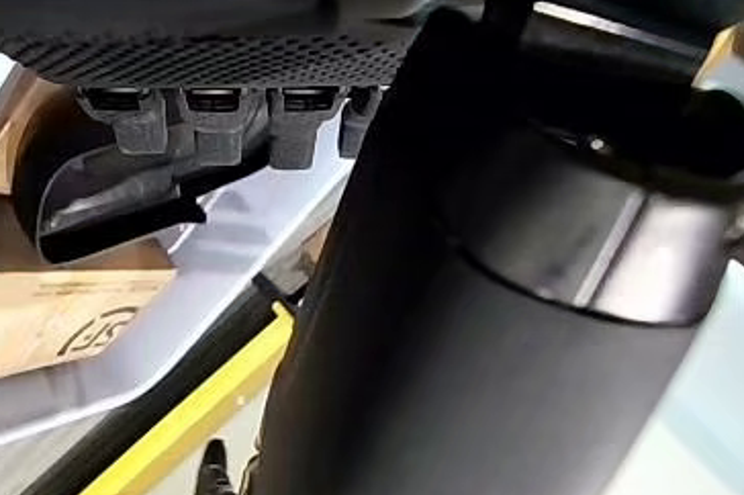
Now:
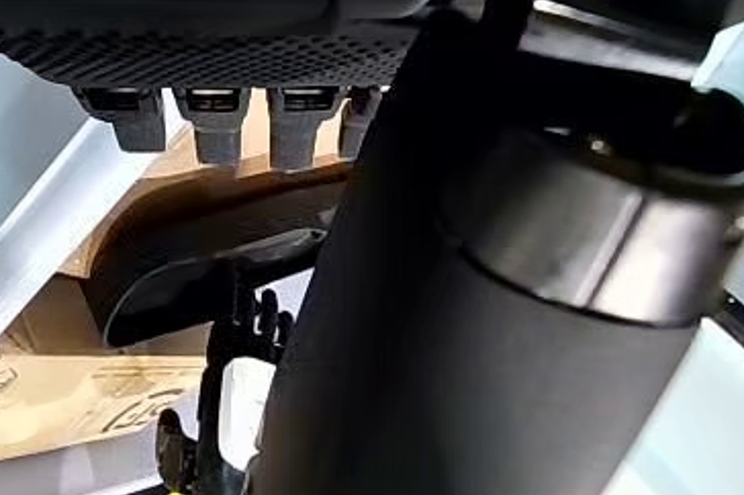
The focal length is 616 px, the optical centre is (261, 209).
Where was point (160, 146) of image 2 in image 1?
on the gripper
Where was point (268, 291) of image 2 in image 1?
[207, 195]
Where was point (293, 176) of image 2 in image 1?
hidden
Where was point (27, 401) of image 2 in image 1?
out of view
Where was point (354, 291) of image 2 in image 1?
on the gripper
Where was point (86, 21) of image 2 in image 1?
on the gripper
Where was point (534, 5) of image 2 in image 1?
on the gripper
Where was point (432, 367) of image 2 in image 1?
on the gripper
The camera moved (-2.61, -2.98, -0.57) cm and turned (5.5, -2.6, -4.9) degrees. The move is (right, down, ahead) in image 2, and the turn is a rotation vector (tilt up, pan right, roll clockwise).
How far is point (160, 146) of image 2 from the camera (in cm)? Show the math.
Same point in image 1: it moves with the camera, so can't triangulate
Estimated depth ≈ 16.3 cm
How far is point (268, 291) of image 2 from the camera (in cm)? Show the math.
Same point in image 1: (207, 195)
Lens distortion: small
With the camera's turn undone = (207, 195) rotated by (-5.5, 2.6, 4.9) degrees = (234, 251)
Disparity in y = 251 - 291 = -40 px
Pixels from centre = 251 - 209 = 42 px
Depth = (focal length · move down - pixels from centre · move ahead) / disparity = (616 · (-2.98) - 42 · (-0.57)) / (-40) = (-1835.68 - (-23.94)) / (-40) = -1811.74 / (-40) = 45.3 cm
